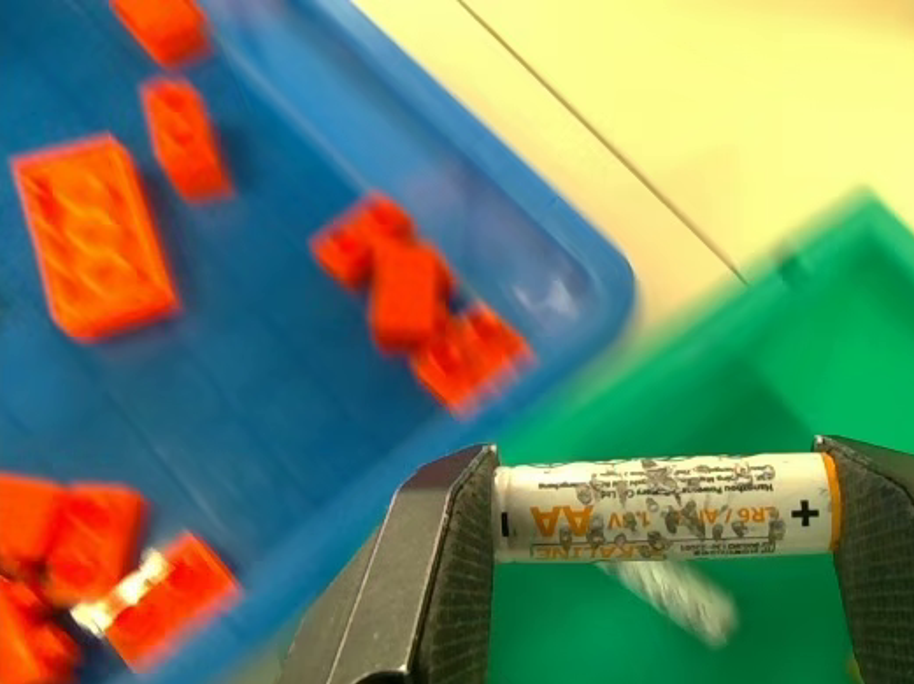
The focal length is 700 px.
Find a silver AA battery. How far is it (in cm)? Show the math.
Position in the image: (658, 507)
Edge pixels: (663, 459), (666, 559)
Size in pixels = √((666 - 663)² + (559 - 459)²) = 100 px
Real size ≈ 1.4 cm
Depth = focal length × real size / size in pixels = 700 × 1.4 / 100 = 9.8 cm
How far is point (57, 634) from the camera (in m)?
0.18
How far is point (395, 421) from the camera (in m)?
0.21
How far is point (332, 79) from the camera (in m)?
0.24
